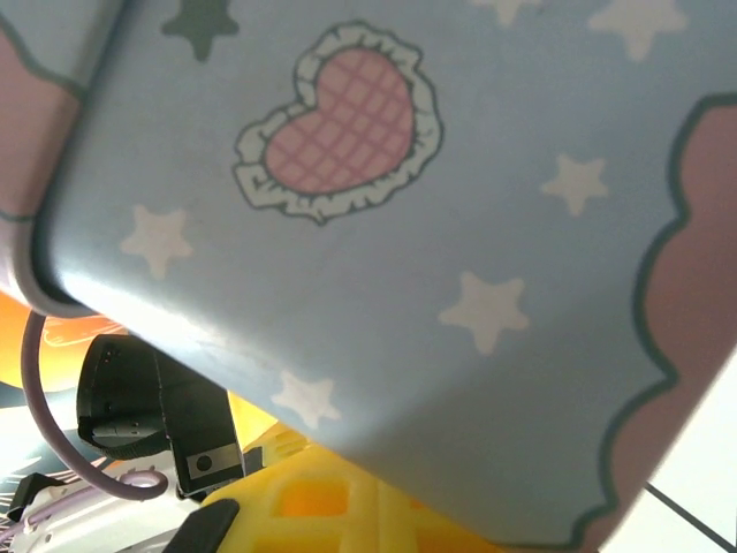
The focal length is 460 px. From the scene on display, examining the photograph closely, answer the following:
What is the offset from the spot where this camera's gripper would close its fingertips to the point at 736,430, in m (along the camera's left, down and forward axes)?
(-0.127, 0.018, 0.064)

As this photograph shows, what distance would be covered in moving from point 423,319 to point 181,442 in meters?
0.163

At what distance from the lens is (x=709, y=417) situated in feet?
0.549

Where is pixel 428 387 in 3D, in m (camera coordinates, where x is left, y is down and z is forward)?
(-0.007, 0.012, 0.050)

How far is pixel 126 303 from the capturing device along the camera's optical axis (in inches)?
2.22

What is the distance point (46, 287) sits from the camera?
0.059 m

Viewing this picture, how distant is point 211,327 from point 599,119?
4.7 centimetres

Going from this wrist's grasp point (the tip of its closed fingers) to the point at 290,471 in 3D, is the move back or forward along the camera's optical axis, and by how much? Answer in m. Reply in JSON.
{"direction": "back", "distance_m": 0.022}

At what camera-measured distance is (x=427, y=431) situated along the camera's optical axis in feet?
0.169

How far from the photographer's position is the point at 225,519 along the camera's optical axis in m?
0.059

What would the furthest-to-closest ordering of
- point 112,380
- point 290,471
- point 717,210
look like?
point 112,380 > point 290,471 > point 717,210

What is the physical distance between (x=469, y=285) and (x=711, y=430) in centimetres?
17.6

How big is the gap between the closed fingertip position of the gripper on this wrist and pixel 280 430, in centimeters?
4.1

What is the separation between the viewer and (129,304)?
0.056 metres

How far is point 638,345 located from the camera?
4.4cm

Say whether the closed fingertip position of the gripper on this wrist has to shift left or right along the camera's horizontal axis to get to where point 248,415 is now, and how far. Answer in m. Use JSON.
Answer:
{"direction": "left", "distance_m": 0.036}

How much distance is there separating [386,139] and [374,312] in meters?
0.018

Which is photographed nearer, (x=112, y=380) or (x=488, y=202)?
(x=488, y=202)

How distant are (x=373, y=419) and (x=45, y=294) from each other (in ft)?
0.151

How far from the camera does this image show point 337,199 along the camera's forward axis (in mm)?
49

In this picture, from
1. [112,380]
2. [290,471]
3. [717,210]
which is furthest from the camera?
[112,380]

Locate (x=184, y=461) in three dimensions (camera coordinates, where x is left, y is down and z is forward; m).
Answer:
(0.072, 0.071, 0.178)

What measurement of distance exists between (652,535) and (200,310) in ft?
0.768

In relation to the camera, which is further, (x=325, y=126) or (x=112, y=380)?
(x=112, y=380)

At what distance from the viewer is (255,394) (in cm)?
5.6

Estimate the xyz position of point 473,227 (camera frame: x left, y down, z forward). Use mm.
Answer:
(-11, -6, 47)

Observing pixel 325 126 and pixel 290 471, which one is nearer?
pixel 325 126
